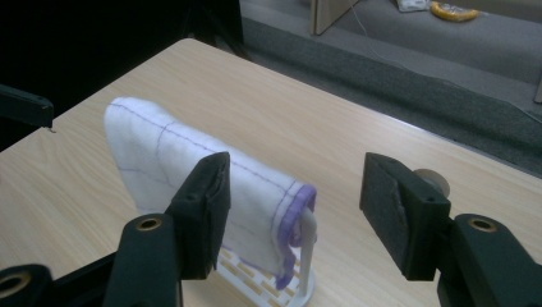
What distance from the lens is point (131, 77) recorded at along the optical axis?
0.527 metres

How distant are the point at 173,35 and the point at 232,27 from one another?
299mm

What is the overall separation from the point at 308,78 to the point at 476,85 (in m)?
0.783

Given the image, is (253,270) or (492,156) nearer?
(253,270)

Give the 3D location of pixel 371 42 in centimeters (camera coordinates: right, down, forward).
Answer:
(56.9, -62.4, 156.2)

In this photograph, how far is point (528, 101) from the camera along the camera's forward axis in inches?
47.54

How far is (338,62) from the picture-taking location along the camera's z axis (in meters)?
1.486

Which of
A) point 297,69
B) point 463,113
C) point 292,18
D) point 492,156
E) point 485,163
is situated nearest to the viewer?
point 485,163

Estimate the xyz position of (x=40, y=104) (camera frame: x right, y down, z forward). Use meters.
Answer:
(-0.181, -0.039, 0.217)

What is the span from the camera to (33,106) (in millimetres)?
216

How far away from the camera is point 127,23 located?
1.110m

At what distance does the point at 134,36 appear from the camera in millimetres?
1165

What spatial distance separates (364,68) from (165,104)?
1.220m

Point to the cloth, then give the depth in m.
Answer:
[159,159], 0.162 m

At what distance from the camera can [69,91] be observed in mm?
1002

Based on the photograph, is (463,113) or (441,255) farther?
(463,113)

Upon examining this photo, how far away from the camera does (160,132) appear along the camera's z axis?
15.7 centimetres

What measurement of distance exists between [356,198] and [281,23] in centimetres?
168.3
